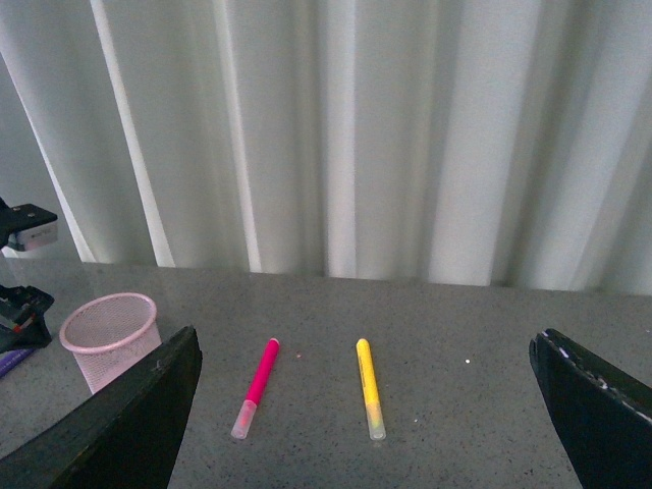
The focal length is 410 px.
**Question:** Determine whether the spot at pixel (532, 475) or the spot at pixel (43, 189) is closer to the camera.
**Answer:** The spot at pixel (532, 475)

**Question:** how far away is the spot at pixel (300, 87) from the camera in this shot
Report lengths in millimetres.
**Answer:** 552 millimetres

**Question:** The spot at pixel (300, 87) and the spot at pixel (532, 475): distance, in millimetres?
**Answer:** 515 millimetres

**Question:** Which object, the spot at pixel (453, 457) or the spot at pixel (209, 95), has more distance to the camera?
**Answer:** The spot at pixel (209, 95)

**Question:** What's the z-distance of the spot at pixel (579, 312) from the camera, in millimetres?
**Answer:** 576 millimetres

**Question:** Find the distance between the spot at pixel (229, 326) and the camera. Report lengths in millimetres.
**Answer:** 556 millimetres

